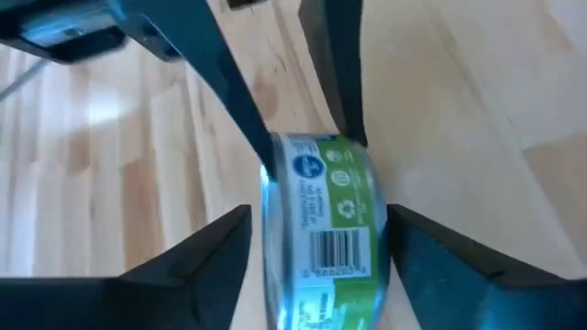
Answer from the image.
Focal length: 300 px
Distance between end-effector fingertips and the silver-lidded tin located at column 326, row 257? roughly 0.8 in
